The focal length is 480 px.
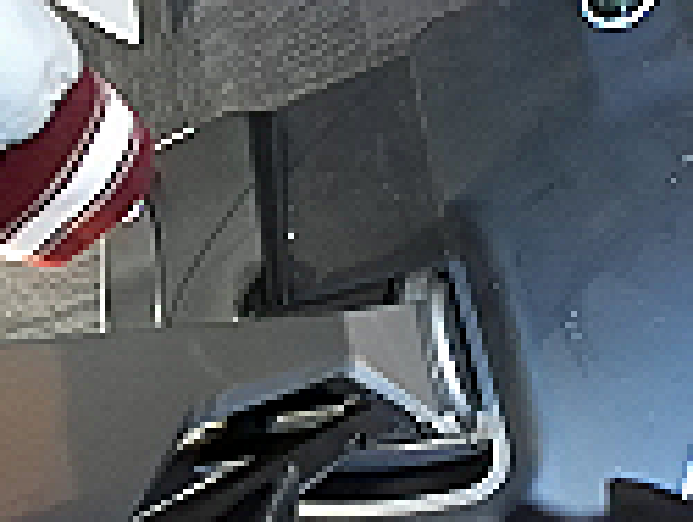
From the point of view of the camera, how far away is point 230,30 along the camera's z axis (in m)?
0.881

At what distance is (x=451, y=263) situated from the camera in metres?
0.374

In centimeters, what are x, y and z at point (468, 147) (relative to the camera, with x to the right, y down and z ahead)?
(11.0, -10.2, 43.1)

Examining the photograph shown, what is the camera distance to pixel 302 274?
0.507 meters

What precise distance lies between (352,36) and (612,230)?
570 millimetres

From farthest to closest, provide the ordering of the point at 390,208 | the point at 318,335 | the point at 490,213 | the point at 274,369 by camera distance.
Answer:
the point at 390,208, the point at 490,213, the point at 318,335, the point at 274,369

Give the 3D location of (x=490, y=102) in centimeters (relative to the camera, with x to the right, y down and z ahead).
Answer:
(13.0, -14.2, 42.9)

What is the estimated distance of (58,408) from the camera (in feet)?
0.368

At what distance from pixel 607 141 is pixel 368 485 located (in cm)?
35.6

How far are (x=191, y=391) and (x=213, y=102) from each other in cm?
83.4

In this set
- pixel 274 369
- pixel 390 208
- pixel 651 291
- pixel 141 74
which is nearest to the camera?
pixel 274 369

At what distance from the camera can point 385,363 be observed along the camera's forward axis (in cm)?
27.5

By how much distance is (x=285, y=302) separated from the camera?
1.641 feet

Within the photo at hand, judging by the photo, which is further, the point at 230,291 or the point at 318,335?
the point at 230,291

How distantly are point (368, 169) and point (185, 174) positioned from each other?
22.0 cm

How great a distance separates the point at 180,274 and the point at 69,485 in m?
0.456

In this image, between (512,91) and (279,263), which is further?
(279,263)

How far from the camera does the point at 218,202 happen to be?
21.36 inches

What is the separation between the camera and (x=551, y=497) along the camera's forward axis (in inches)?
13.86

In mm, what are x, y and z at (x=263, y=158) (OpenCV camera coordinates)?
(-92, -115, 548)

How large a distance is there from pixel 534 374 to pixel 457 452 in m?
0.105

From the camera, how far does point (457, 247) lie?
418 mm

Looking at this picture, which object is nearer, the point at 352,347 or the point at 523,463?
the point at 352,347
